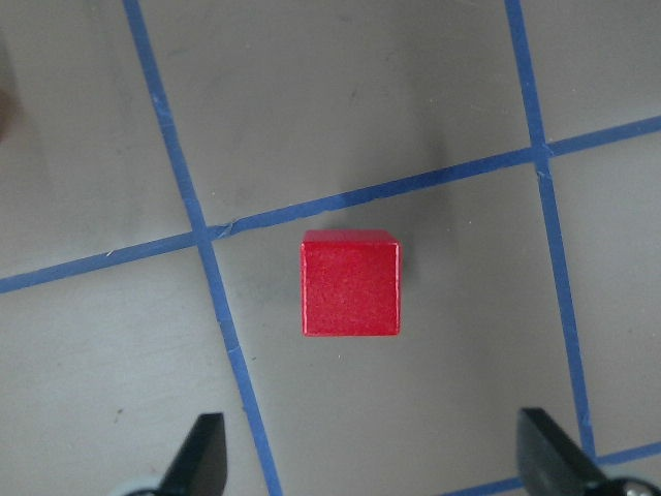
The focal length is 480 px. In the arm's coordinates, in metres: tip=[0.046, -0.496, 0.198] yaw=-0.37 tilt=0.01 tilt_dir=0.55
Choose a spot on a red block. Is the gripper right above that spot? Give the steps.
Red block: pixel (349, 268)
Where the gripper would land: (349, 308)
Offset right in the image ≈ -0.003 m
Offset up in the image ≈ 0.042 m
Image right, in the arm's axes = (cos(yaw), sin(yaw)) = (cos(-0.37), sin(-0.37)) = (0.932, -0.362)
Image up, in the arm's axes = (-sin(yaw), cos(yaw)) = (0.362, 0.932)
Move = offset right × image right + offset up × image up = -0.003 × (0.932, -0.362) + 0.042 × (0.362, 0.932) = (0.012, 0.040) m
Target = tip + move = (0.046, -0.496) + (0.012, 0.040) = (0.058, -0.456) m
Distance to move = √(0.012² + 0.040²) = 0.042 m
Lined up (within 0.02 m)? 0.042 ≥ 0.02, so no
